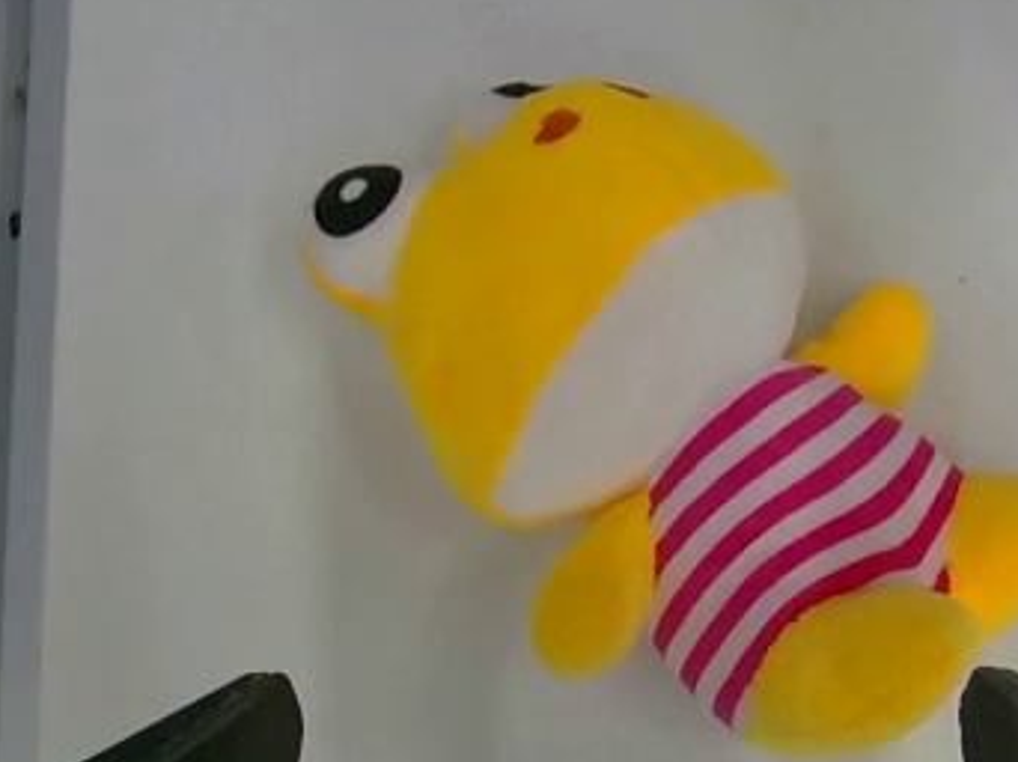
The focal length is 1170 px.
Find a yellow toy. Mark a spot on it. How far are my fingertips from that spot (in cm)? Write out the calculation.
Where the fingertips would meet: at (623, 702), depth ≈ 14.9 cm
Yellow toy: at (578, 290), depth ≈ 24.6 cm
Forward = object depth - fingertip depth = 24.6 - 14.9 = 9.7 cm
Right of the fingertips ≈ -0.9 cm
Down from the fingertips ≈ -7.5 cm
Total distance = sqrt(forward^2 + right^2 + down^2) = sqrt(9.7^2 + (-0.9)^2 + (-7.5)^2) = 12.3 cm
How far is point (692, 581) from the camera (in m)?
0.262
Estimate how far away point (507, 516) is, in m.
0.268
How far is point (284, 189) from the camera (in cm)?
34.6
